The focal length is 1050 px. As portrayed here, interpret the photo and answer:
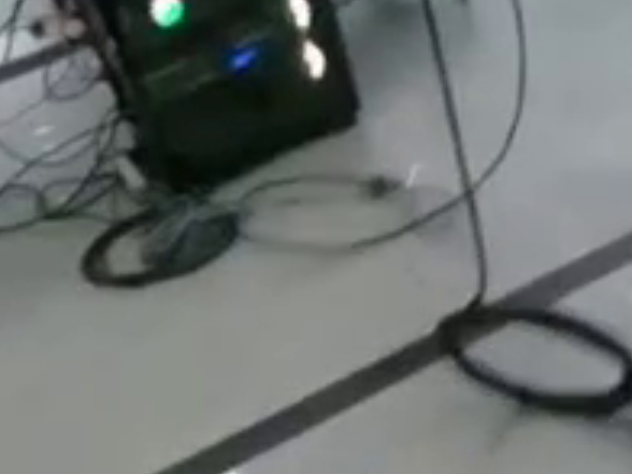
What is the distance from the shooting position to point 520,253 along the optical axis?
5.984 ft

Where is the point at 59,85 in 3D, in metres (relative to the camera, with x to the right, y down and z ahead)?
(-0.651, -0.387, 2.891)

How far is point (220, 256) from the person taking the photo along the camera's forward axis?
6.900 ft

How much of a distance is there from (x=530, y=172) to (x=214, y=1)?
71.7 centimetres

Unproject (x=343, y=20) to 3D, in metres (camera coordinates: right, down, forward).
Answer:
(0.085, -0.569, 2.864)

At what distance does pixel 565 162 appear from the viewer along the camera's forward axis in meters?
2.017

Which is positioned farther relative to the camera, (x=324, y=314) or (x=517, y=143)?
(x=517, y=143)

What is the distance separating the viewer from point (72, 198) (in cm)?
245.1

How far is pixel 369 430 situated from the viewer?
158.9 centimetres

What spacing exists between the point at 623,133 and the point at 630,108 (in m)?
0.101

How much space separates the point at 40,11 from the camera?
103.28 inches

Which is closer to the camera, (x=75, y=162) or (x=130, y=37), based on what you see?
(x=130, y=37)

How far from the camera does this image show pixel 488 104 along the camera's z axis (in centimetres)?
229.8

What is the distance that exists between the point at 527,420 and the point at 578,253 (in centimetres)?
39.1

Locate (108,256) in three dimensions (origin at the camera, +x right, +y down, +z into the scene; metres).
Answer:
(-0.412, 0.044, 2.207)

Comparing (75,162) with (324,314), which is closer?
(324,314)

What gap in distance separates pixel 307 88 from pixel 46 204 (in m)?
0.645

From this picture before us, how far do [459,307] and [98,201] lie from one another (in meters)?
0.987

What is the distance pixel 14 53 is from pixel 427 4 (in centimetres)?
100.8

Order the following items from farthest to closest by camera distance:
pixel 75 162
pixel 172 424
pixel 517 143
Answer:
pixel 75 162 > pixel 517 143 > pixel 172 424

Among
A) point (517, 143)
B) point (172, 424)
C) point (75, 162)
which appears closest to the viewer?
point (172, 424)

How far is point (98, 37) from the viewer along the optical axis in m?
2.167

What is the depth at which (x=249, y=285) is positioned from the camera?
1.989 meters
